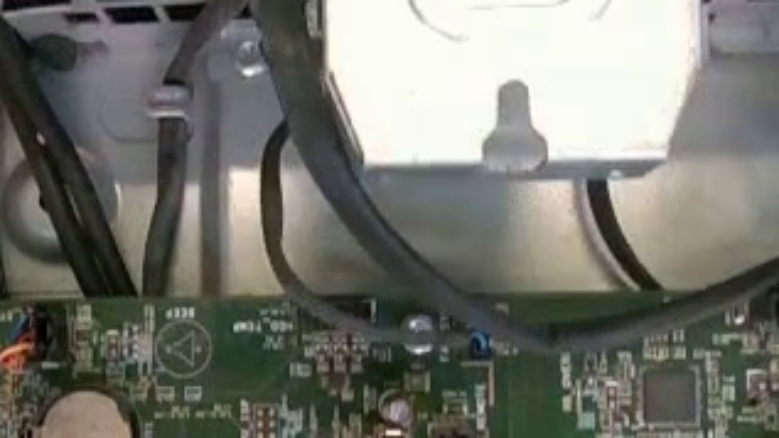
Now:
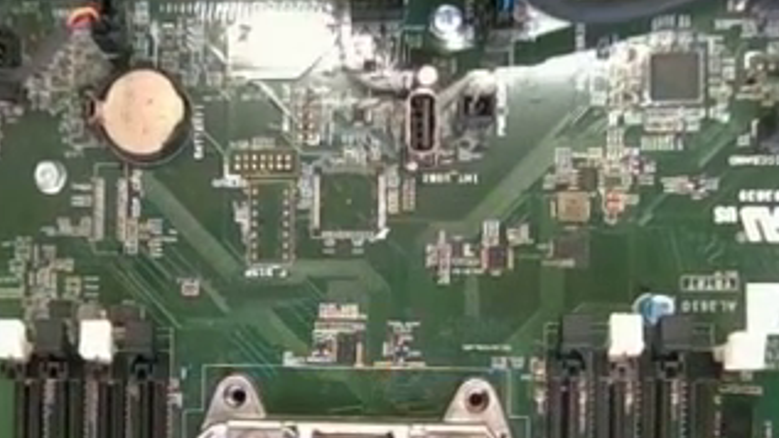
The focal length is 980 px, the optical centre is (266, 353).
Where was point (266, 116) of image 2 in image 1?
[222, 437]
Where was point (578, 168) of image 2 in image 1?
out of view
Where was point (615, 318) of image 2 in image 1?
out of view
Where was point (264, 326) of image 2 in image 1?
out of view
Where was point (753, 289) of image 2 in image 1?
out of view
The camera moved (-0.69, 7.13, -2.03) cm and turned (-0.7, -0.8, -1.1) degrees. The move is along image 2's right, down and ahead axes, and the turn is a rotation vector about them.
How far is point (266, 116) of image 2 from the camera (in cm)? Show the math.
Same point in image 1: (222, 437)
Lens distortion: small
With the camera's turn undone = (222, 437) rotated by (0.7, 0.8, 1.1) degrees = (234, 424)
Parallax in y = 424 - 116 = 308 px
Pixels from centre = 424 - 353 = 71 px
Depth = (focal length * move down - pixels from centre * move ahead) / parallax = (980 * 7.13 - 71 * (-2.03)) / 308 = (6987.4 - (-144.13)) / 308 = 7131.53 / 308 = 23.2 cm
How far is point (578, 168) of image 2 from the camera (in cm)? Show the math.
Same point in image 1: out of view, so can't triangulate
Depth ~ 22.3 cm
